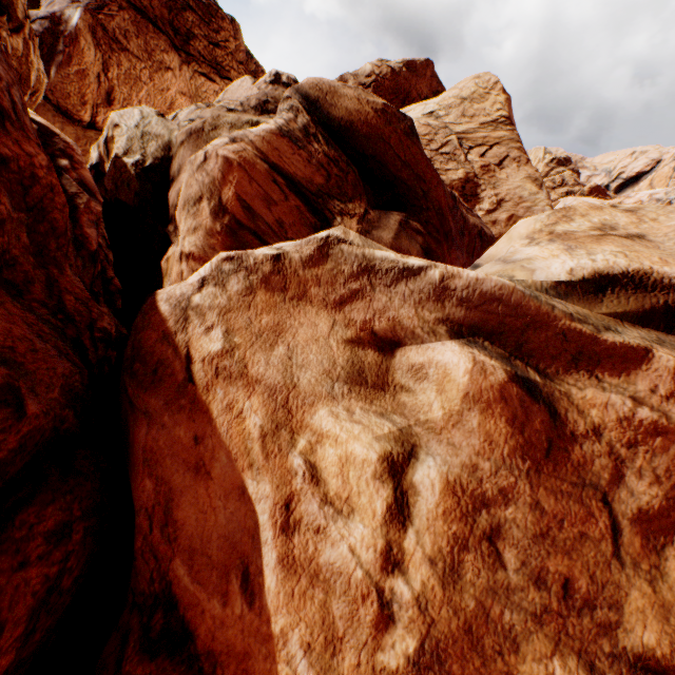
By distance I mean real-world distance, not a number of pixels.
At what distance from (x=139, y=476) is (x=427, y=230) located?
9.75m

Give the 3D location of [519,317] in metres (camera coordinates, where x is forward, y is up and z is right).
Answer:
(4.25, 0.25, 2.29)

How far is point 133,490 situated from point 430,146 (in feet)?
129

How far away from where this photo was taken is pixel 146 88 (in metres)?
25.9

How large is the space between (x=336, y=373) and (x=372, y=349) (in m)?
0.65

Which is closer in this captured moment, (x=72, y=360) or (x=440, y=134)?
(x=72, y=360)

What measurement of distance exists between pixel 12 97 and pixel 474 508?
28.5 feet

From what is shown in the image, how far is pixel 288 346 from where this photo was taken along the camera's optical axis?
17.0ft

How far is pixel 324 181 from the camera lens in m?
9.98

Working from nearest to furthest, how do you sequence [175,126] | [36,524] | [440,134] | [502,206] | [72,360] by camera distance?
[36,524] → [72,360] → [175,126] → [502,206] → [440,134]

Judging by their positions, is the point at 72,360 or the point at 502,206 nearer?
the point at 72,360

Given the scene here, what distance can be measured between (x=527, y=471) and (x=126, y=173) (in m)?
13.8

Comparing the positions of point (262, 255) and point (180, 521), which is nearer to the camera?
point (180, 521)

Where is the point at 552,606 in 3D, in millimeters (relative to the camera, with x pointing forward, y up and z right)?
(3750, -2994, 2385)

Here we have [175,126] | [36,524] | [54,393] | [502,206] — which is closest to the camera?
[36,524]

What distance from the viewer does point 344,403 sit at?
4.73 meters

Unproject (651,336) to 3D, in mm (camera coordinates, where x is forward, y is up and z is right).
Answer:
(3971, 6, 3692)

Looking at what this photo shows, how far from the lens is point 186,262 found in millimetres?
7648

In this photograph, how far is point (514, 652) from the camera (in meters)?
3.71

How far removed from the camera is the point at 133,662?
13.3 ft

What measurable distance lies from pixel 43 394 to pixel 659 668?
762 cm

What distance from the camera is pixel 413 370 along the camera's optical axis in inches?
184

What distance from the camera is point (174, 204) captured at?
36.0 feet
